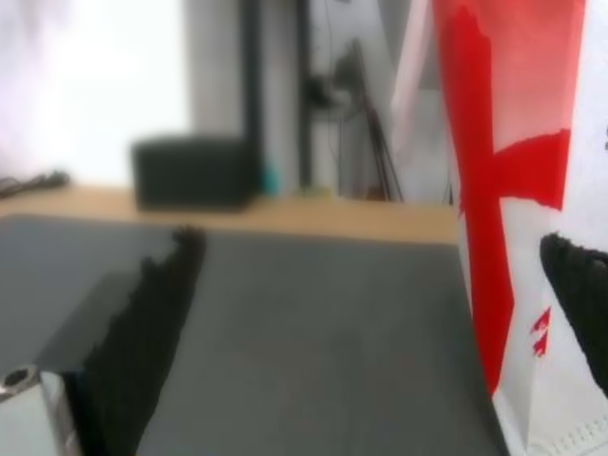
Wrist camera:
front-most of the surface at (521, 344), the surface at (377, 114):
the surface at (521, 344)
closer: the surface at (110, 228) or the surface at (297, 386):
the surface at (297, 386)
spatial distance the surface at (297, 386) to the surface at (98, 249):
0.406 metres
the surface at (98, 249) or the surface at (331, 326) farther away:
the surface at (98, 249)
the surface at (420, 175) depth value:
2.996 metres
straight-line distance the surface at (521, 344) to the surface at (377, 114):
2.746 metres
